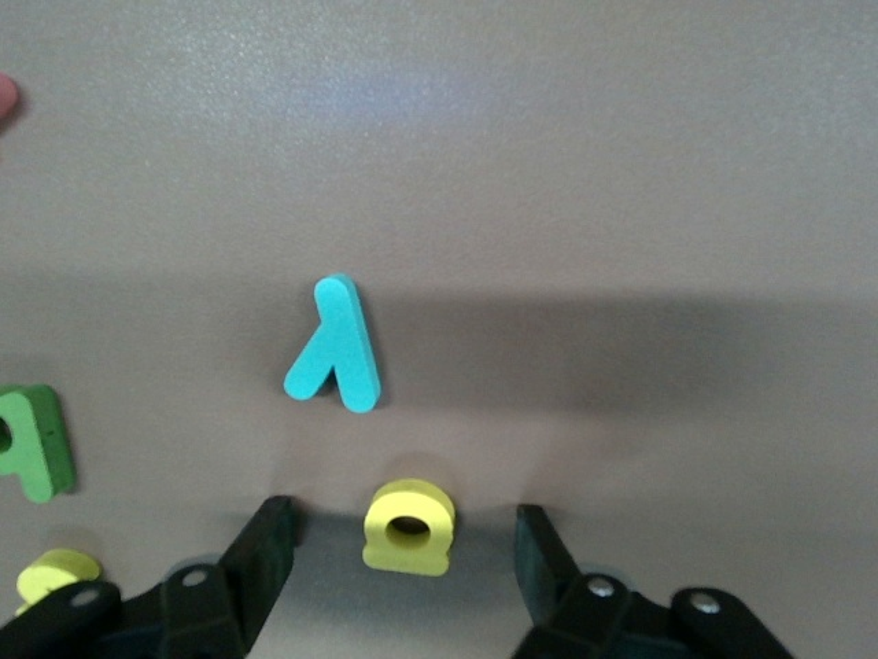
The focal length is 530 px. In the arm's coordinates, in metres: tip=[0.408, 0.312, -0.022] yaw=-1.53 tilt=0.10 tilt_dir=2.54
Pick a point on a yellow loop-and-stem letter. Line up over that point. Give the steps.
Yellow loop-and-stem letter: pixel (408, 525)
Where the gripper would land: (407, 525)
Offset right in the image ≈ 0.002 m
Offset up in the image ≈ 0.007 m
Image right, in the arm's axes = (cos(yaw), sin(yaw)) = (cos(-1.53), sin(-1.53)) = (0.041, -0.999)
Image up, in the arm's axes = (-sin(yaw), cos(yaw)) = (0.999, 0.041)
Move = offset right × image right + offset up × image up = 0.002 × (0.041, -0.999) + 0.007 × (0.999, 0.041) = (0.007, -0.002) m
New position = tip + move = (0.408, 0.312) + (0.007, -0.002) = (0.415, 0.310) m
Length of the move = √(0.007² + (-0.002)²) = 0.007 m
Lined up before the move (within 0.02 m)? 0.007 < 0.02, so yes
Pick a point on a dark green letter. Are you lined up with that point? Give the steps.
Dark green letter: pixel (29, 438)
Where the gripper would land: (407, 525)
Offset right in the image ≈ -0.099 m
Offset up in the image ≈ 0.036 m
Image right, in the arm's axes = (cos(yaw), sin(yaw)) = (cos(-1.53), sin(-1.53)) = (0.041, -0.999)
Image up, in the arm's axes = (-sin(yaw), cos(yaw)) = (0.999, 0.041)
Move = offset right × image right + offset up × image up = -0.099 × (0.041, -0.999) + 0.036 × (0.999, 0.041) = (0.032, 0.100) m
New position = tip + move = (0.408, 0.312) + (0.032, 0.100) = (0.440, 0.412) m
Length of the move = √(0.032² + 0.100²) = 0.105 m
Lined up (within 0.02 m)? 0.105 ≥ 0.02, so no
